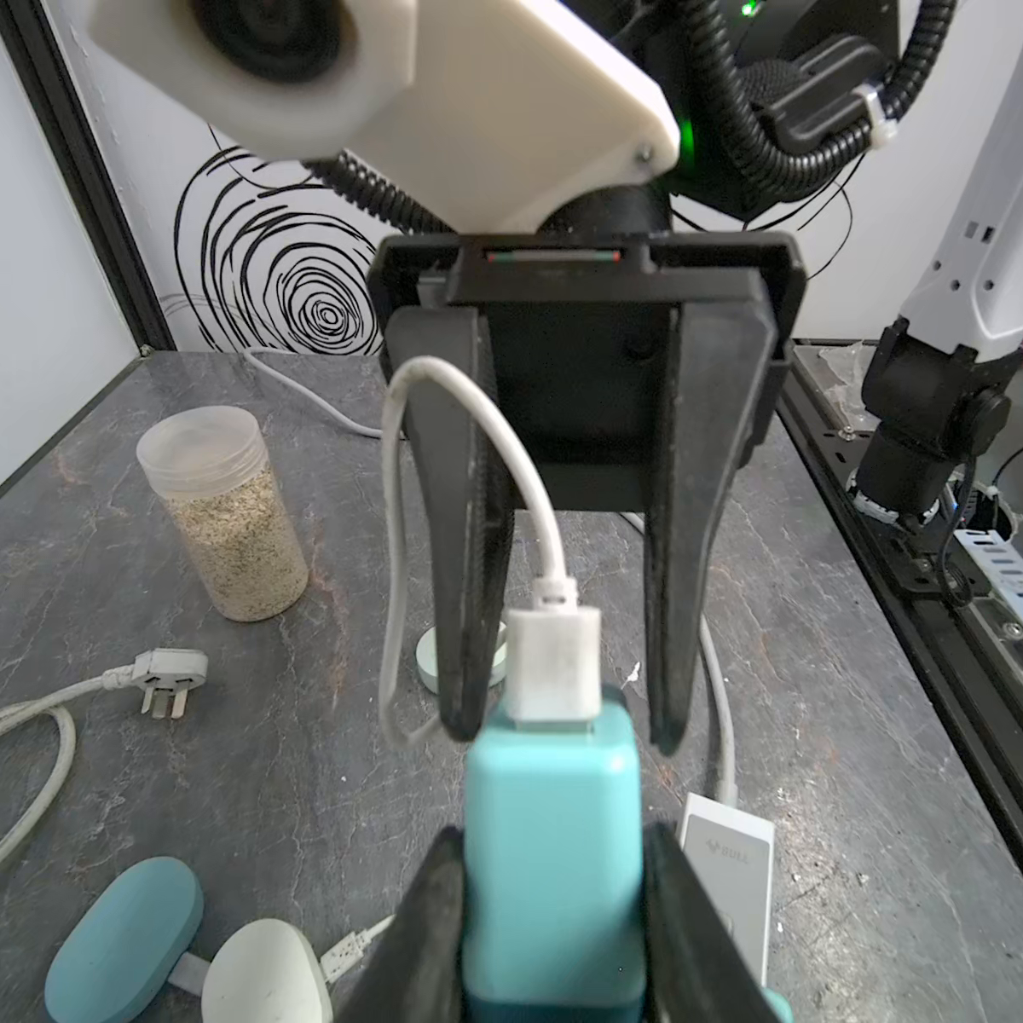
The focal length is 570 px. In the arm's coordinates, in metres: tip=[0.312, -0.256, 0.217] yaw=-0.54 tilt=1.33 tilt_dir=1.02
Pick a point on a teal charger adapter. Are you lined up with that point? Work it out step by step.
Teal charger adapter: at (553, 849)
Where the gripper would land, going straight down: (553, 840)
Error right in the picture ≈ 0.000 m
Error up in the picture ≈ -0.007 m
Picture right, in the arm's axes = (cos(yaw), sin(yaw)) = (cos(-0.54), sin(-0.54)) = (0.858, -0.514)
Picture up, in the arm's axes = (-sin(yaw), cos(yaw)) = (0.514, 0.858)
Move = error right × picture right + error up × picture up = 0.000 × (0.858, -0.514) + (-0.007) × (0.514, 0.858) = (-0.004, -0.006) m
New position = tip + move = (0.312, -0.256) + (-0.004, -0.006) = (0.308, -0.262) m
Distance to move = √((-0.004)² + (-0.006)²) = 0.007 m
Lined up (within 0.02 m)? 0.007 < 0.02, so yes
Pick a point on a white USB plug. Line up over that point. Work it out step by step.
White USB plug: at (553, 664)
Where the gripper would land, going straight down: (553, 840)
Error right in the picture ≈ 0.000 m
Error up in the picture ≈ 0.012 m
Picture right, in the arm's axes = (cos(yaw), sin(yaw)) = (cos(-0.54), sin(-0.54)) = (0.858, -0.514)
Picture up, in the arm's axes = (-sin(yaw), cos(yaw)) = (0.514, 0.858)
Move = error right × picture right + error up × picture up = 0.000 × (0.858, -0.514) + 0.012 × (0.514, 0.858) = (0.006, 0.010) m
New position = tip + move = (0.312, -0.256) + (0.006, 0.010) = (0.318, -0.246) m
Distance to move = √(0.006² + 0.010²) = 0.012 m
Lined up before moving (within 0.02 m)? 0.012 < 0.02, so yes
